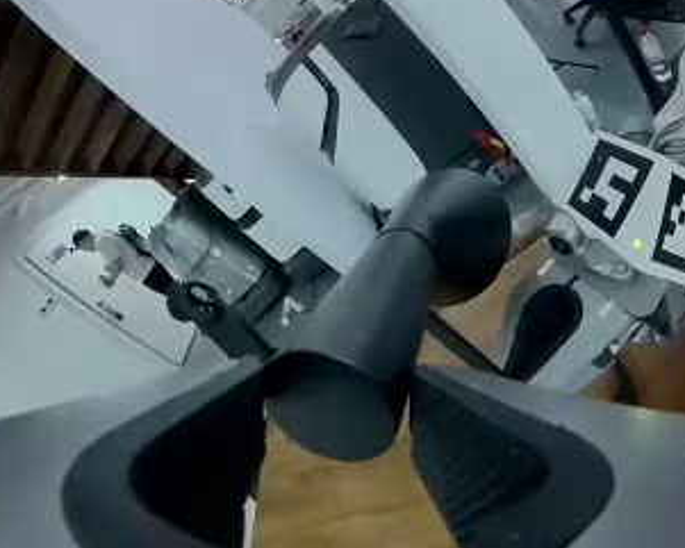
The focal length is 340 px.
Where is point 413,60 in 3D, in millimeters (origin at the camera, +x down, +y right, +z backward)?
(-821, 284, -1146)

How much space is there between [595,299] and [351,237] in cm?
136.1

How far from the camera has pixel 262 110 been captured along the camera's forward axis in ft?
5.635

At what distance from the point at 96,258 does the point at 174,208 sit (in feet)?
6.664

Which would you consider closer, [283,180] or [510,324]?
[510,324]

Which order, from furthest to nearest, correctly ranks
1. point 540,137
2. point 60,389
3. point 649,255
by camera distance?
1. point 60,389
2. point 540,137
3. point 649,255

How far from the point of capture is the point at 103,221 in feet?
12.295

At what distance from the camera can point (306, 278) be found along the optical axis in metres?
2.418

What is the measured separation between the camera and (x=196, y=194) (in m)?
2.288

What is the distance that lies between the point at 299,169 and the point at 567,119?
1148 mm

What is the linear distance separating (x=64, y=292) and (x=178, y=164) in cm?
180.1

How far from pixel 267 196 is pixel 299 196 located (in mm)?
173

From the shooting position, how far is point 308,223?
1350 millimetres

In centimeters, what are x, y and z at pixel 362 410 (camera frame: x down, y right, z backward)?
(4.3, 0.6, -10.8)

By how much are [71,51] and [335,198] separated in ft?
4.317

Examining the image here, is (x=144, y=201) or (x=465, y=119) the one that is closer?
(x=465, y=119)

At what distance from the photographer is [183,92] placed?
1.180m

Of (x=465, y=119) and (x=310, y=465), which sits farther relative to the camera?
(x=465, y=119)

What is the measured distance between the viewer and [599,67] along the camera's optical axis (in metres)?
1.460

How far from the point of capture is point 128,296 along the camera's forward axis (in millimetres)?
3588

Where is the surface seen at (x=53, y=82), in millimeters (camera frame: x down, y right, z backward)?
(-1077, -1789, -1485)

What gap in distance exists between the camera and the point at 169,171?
305.9 centimetres

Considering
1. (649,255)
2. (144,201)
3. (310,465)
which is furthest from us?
(144,201)
